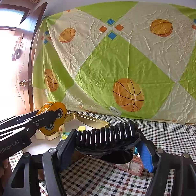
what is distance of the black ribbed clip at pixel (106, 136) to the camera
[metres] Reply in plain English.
The distance between the lens and the black ribbed clip at pixel (106, 136) is 0.095 meters.

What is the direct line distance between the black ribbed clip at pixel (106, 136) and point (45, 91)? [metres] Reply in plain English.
The Euclidean distance from the black ribbed clip at pixel (106, 136) to point (45, 91) measures 0.710 meters.

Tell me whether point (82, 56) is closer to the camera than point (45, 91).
yes

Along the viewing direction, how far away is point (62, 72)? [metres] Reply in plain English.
The z-distance from the camera to point (62, 72) is 0.597 meters.

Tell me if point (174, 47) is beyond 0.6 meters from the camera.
no

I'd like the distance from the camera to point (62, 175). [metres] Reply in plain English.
The distance between the lens and point (62, 175) is 0.156 meters.

